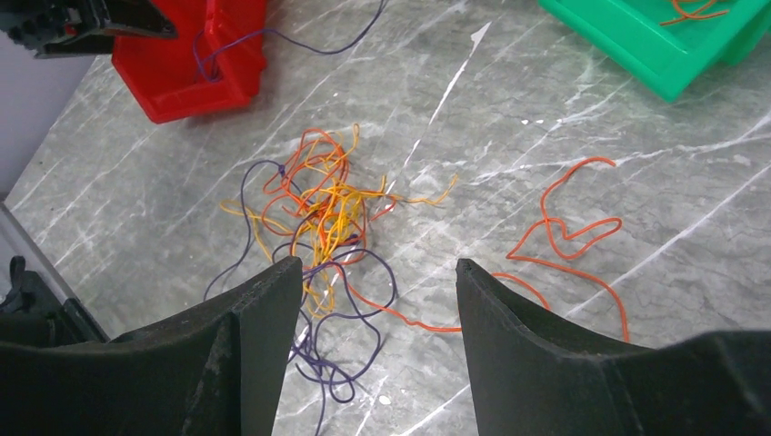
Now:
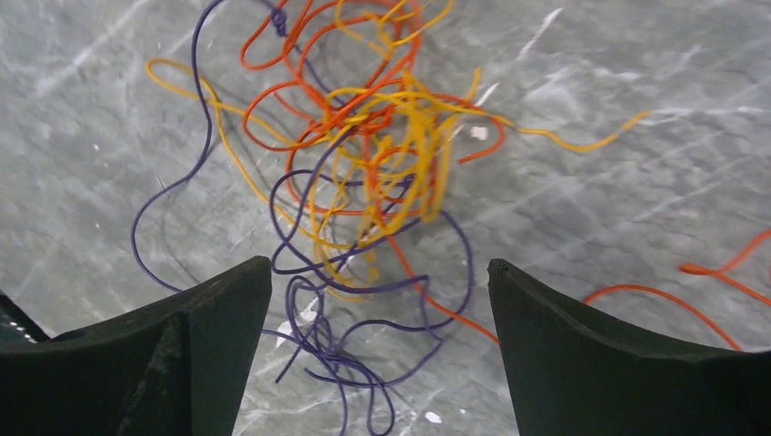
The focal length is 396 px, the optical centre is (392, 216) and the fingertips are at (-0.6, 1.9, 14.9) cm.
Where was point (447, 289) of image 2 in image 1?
[382, 303]
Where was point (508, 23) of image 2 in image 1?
[396, 151]
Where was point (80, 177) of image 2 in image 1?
[180, 276]
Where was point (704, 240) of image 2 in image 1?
[523, 241]
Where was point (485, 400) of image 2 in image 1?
[416, 379]
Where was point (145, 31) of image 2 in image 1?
[222, 191]
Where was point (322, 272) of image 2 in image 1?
[310, 307]
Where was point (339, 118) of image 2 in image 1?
[306, 207]
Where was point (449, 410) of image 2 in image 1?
[394, 391]
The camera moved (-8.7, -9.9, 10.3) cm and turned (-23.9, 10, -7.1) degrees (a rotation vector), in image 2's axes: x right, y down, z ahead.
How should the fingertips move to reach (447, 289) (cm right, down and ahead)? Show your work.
Match in image 1: (382, 303)
Lens distortion: small
Without the rotation = (382, 303) rotated by (23.9, -10, 7.1) degrees = (311, 129)
Parallax in y = 129 - 289 = -160 px
Pixels from centre = 129 - 216 = -87 px
Depth = (focal length · move down - pixels from centre · move ahead) / parallax = (396 · (-9.9) - (-87) · 10.3) / (-160) = (-3920.4 - (-896.1)) / (-160) = -3024.3 / (-160) = 18.9 cm
Right of the camera = (x - centre x) · depth / focal length = (447 - 392) · 18.9 / 396 = 2.6 cm
Down from the camera = (y - centre y) · depth / focal length = (289 - 216) · 18.9 / 396 = 3.5 cm
Offset = (right, down, depth) - fingertips = (2.6, 3.5, 18.9) - (-0.6, 1.9, 14.9) = (3.2, 1.6, 4.0) cm
Would closing now pinch that exact spot? no
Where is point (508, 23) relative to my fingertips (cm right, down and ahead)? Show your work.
Match in image 1: (396, 151)
Lens distortion: small
Without the rotation = (396, 151) rotated by (23.9, -10, 7.1) degrees = (341, -49)
Parallax in x = 341 - 508 = -167 px
Pixels from centre = 341 - 392 = -51 px
Depth = (focal length · move right - pixels from centre · move ahead) / parallax = (396 · (-8.7) - (-51) · 10.3) / (-167) = (-3445.2 - (-525.3)) / (-167) = -2919.9 / (-167) = 17.5 cm
Right of the camera = (x - centre x) · depth / focal length = (508 - 392) · 17.5 / 396 = 5.1 cm
Down from the camera = (y - centre y) · depth / focal length = (23 - 216) · 17.5 / 396 = -8.5 cm
Offset = (right, down, depth) - fingertips = (5.1, -8.5, 17.5) - (-0.6, 1.9, 14.9) = (5.7, -10.4, 2.6) cm
Would closing now pinch that exact spot? no
